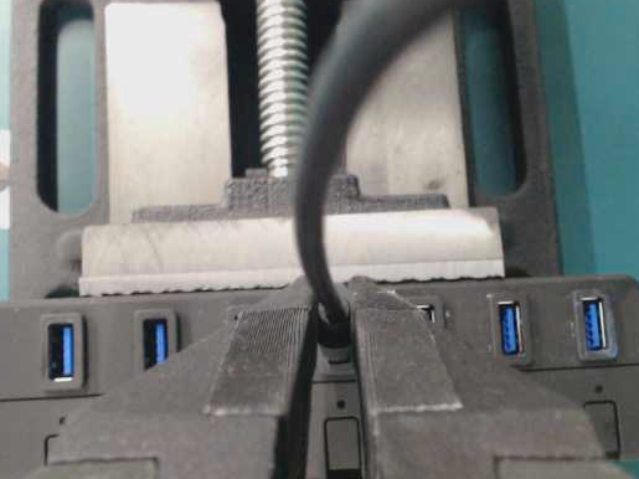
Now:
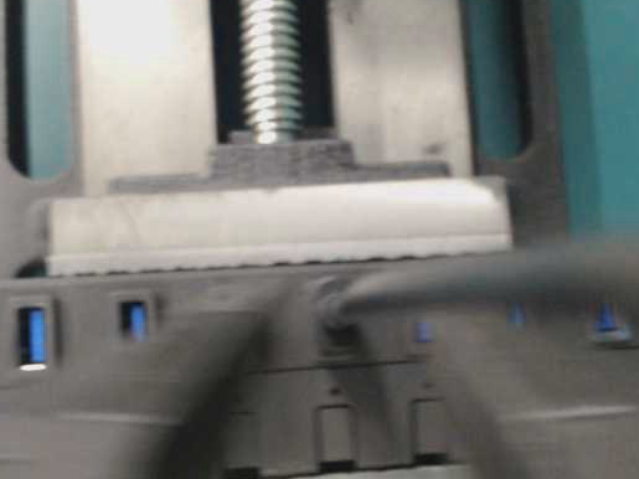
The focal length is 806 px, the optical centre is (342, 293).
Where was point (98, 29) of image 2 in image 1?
[125, 75]
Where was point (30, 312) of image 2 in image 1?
[60, 328]
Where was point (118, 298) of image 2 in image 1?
[142, 316]
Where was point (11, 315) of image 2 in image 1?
[43, 331]
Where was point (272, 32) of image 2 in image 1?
[284, 78]
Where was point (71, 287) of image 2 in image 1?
[99, 305]
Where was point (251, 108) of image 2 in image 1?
[266, 147]
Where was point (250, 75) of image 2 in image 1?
[265, 117]
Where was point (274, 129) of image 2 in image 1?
[286, 165]
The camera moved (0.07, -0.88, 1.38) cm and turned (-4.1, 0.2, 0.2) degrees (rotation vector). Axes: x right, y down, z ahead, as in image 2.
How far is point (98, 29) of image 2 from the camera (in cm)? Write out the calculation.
Same point in image 1: (125, 75)
Lens distortion: small
With the camera's turn undone = (125, 75) rotated by (4.1, -0.2, -0.2) degrees = (116, 12)
Parallax in x = 116 - 98 = 18 px
Pixels from centre = 116 - 342 = -226 px
Depth = (focal length * move right - pixels from centre * move ahead) / parallax = (806 * 0.07 - (-226) * 1.38) / 18 = (56.42 - (-311.88)) / 18 = 368.3 / 18 = 20.5 cm
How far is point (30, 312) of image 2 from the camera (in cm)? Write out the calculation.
Same point in image 1: (60, 328)
Lens distortion: small
With the camera's turn undone = (60, 328) rotated by (4.1, -0.2, -0.2) degrees = (57, 271)
Parallax in y = 271 - 312 = -41 px
Pixels from centre = 271 - 293 = -22 px
Depth = (focal length * move down - pixels from centre * move ahead) / parallax = (806 * (-0.88) - (-22) * 1.38) / (-41) = (-709.28 - (-30.36)) / (-41) = -678.92 / (-41) = 16.6 cm
